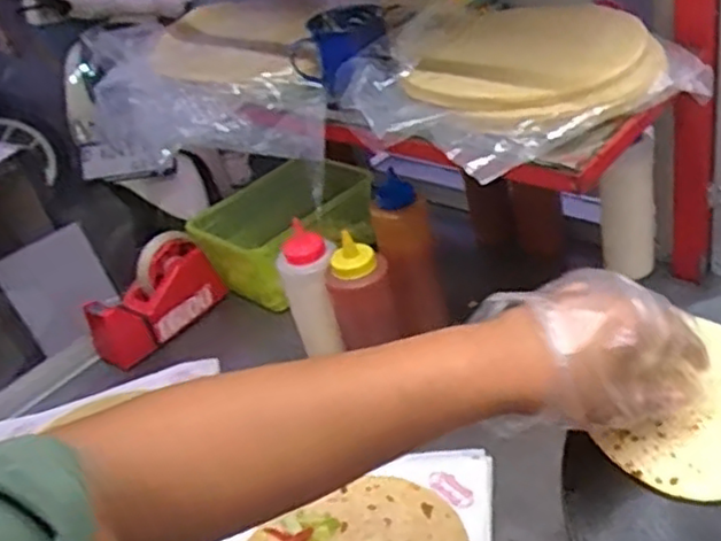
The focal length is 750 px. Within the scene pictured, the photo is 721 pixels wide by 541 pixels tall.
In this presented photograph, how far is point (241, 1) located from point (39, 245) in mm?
1290

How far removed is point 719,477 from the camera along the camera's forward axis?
451mm

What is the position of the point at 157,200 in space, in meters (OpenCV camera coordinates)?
(-0.672, -0.240, 2.678)

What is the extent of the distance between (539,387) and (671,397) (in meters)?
0.111

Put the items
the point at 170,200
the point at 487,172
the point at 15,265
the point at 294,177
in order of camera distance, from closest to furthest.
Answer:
1. the point at 487,172
2. the point at 294,177
3. the point at 15,265
4. the point at 170,200

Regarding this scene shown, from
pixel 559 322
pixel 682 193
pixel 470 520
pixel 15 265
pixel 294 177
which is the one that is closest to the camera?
pixel 559 322

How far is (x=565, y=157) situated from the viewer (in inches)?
22.22

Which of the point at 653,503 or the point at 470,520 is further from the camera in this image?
the point at 470,520

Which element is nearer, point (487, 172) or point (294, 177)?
point (487, 172)

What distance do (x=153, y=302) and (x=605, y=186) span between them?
58.3 centimetres

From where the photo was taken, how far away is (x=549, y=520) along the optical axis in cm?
62.2

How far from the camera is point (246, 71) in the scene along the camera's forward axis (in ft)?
2.585

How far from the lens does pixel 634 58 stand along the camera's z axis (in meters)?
0.607

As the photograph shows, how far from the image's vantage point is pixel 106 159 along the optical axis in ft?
8.388

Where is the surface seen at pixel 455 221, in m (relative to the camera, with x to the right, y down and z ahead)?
(0.136, -0.070, 1.053)

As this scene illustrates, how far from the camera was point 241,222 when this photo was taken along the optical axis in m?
1.136

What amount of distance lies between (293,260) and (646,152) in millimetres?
403

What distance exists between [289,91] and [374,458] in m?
0.451

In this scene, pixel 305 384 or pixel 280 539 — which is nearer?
pixel 305 384

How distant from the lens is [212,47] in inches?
34.22

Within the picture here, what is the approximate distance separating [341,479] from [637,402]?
0.597ft

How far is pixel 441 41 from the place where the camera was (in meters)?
0.704

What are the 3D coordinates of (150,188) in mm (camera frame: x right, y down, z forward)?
(-677, -272, 2611)
